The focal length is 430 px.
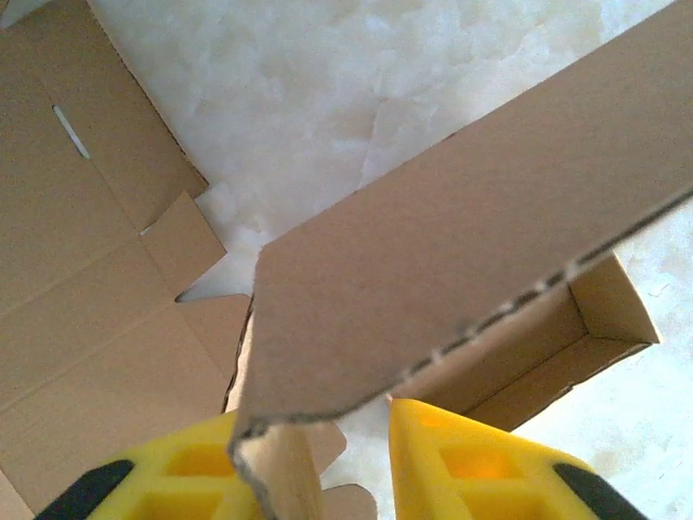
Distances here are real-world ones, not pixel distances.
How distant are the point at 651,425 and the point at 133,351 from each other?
0.360 metres

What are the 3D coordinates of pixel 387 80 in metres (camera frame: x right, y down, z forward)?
(0.032, -0.123, 0.286)

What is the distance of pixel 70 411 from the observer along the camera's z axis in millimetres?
264

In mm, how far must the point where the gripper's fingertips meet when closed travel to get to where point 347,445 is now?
207

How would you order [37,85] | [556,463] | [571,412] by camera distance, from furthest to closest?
[571,412] > [37,85] > [556,463]

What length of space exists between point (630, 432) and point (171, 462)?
1.125 feet

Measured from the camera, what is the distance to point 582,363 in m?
0.259

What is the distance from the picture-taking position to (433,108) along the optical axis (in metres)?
0.288

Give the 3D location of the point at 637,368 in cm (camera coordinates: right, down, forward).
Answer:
(21.3, 7.5, 30.1)

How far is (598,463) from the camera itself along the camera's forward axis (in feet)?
0.976

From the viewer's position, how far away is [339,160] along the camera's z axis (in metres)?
0.282

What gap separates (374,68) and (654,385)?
29.8 centimetres

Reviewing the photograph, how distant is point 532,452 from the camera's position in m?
0.067

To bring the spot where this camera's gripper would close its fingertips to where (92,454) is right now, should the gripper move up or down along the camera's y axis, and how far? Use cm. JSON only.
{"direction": "down", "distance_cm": 8.6}

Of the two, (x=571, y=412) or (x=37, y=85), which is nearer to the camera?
(x=37, y=85)

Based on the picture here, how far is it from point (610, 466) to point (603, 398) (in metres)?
0.049

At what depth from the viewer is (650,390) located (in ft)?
0.989

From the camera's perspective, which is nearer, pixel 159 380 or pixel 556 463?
pixel 556 463

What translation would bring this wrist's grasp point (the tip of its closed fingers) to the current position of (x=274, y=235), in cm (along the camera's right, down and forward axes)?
(-4.3, -5.2, 18.4)

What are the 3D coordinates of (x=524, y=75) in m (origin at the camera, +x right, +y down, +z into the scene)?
(0.129, -0.131, 0.295)

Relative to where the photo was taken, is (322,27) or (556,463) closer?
(556,463)

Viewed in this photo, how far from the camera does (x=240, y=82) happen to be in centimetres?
27.7

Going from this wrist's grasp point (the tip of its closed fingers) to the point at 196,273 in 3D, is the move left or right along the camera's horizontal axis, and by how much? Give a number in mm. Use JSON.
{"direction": "left", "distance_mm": 87}

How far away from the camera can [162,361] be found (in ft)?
0.886

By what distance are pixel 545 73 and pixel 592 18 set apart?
0.176ft

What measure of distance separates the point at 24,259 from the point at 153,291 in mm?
81

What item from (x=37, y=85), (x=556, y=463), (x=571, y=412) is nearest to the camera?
(x=556, y=463)
